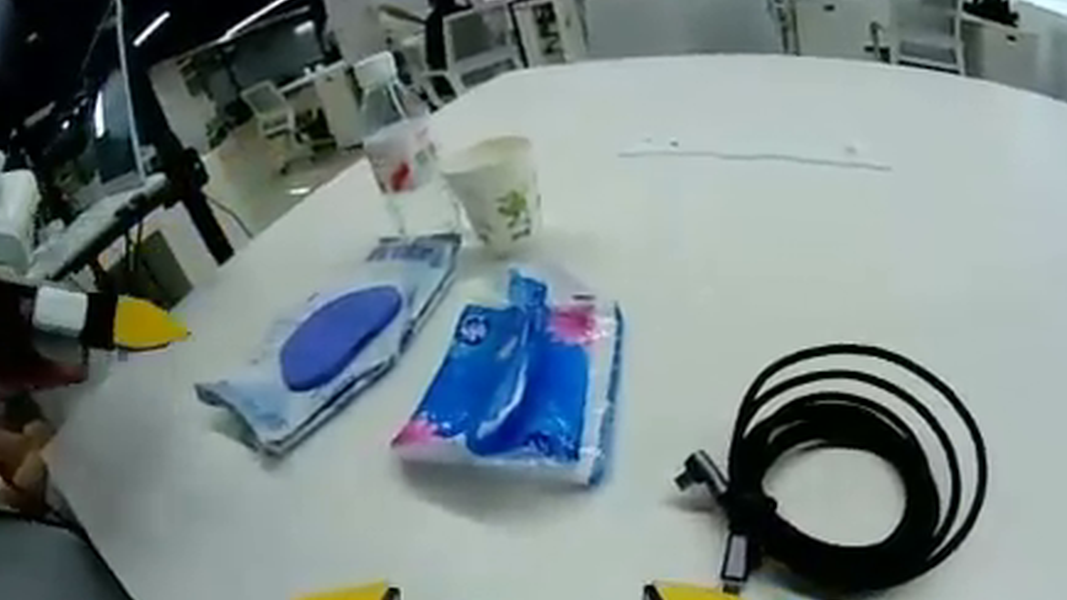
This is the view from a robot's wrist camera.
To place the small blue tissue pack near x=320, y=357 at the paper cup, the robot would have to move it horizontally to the right in the image.
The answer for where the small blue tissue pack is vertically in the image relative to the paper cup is down.
